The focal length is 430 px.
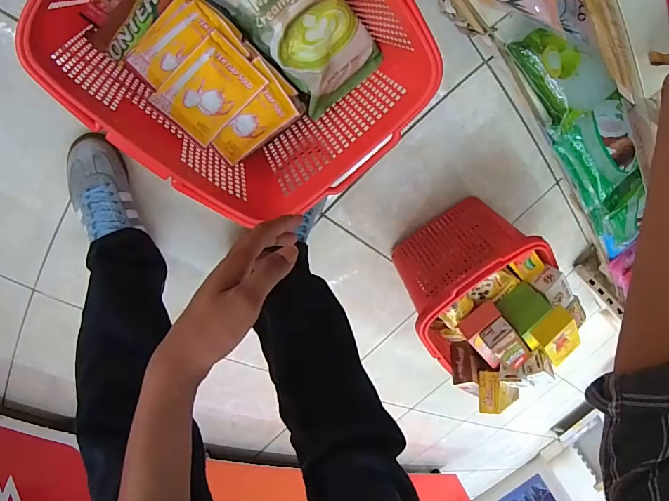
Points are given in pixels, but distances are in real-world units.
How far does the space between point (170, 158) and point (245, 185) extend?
0.116 metres

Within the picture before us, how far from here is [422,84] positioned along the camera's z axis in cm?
44.4

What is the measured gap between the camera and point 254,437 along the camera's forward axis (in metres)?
1.073

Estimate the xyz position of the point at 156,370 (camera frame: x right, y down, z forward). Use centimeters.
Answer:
(-12.9, 7.9, 28.0)

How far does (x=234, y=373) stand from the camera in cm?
92.5

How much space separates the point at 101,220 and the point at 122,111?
0.212m

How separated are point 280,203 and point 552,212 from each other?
2.380ft

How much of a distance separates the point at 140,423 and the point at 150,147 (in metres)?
0.260

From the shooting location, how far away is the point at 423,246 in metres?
0.805

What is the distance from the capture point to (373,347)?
1.017 m

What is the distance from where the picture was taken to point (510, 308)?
0.689 meters

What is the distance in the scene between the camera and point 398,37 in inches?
17.07

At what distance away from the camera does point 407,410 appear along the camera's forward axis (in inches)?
50.95

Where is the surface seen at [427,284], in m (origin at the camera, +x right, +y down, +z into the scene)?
(0.162, 0.058, 0.738)

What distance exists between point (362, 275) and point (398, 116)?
0.451 m

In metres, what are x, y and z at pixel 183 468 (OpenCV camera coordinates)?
(-0.119, 0.153, 0.276)

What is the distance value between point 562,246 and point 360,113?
77.5cm

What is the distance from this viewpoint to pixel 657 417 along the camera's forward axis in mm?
192
